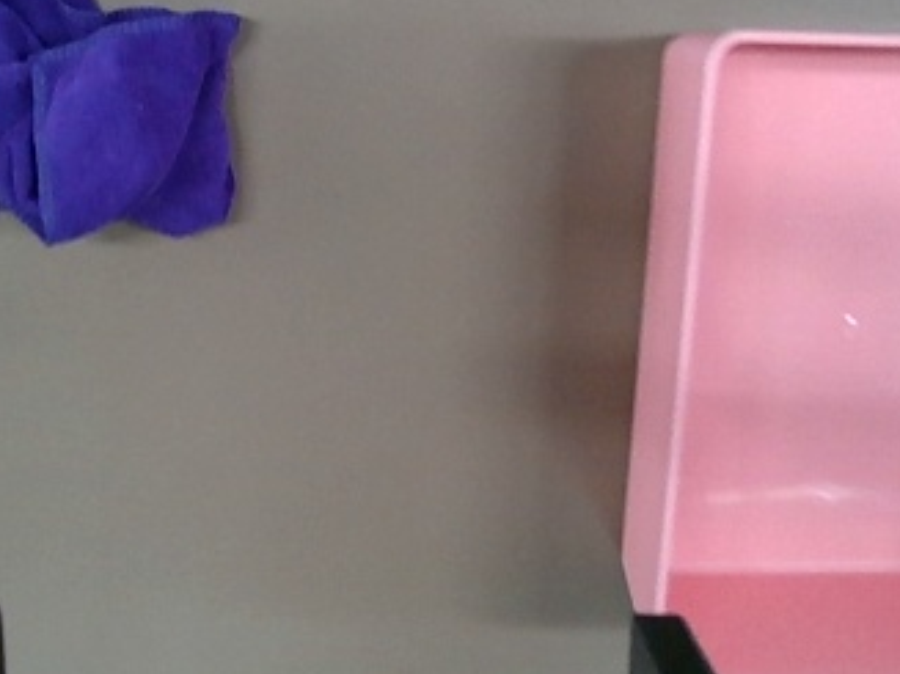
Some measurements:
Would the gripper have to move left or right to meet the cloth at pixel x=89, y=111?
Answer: Left
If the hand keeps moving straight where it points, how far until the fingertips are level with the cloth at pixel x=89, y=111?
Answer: 330 mm
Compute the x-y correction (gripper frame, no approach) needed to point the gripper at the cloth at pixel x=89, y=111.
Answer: 125 mm to the left and 83 mm up
